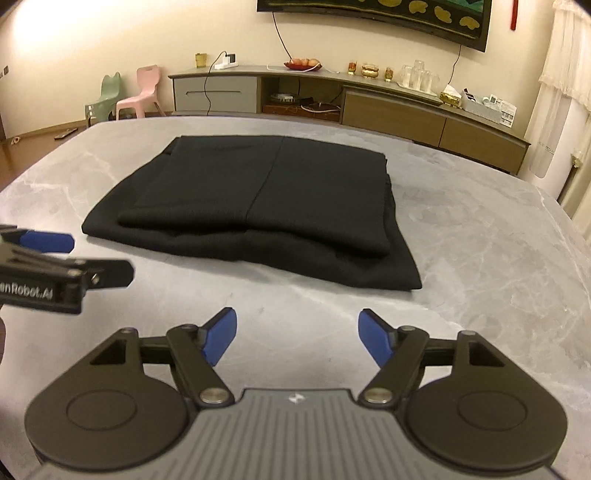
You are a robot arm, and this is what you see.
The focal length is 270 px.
(1) Need the closer of the red fruit bowl at (303, 63) and pixel (436, 267) to the camera.
Solution: Pixel (436, 267), I think.
(2) the camera and pixel (129, 121) less than 0.3 meters apart? Answer yes or no.
Solution: no
(3) The grey marbled worktop at (480, 240) — depth?
Solution: Estimated at 0.316 meters.
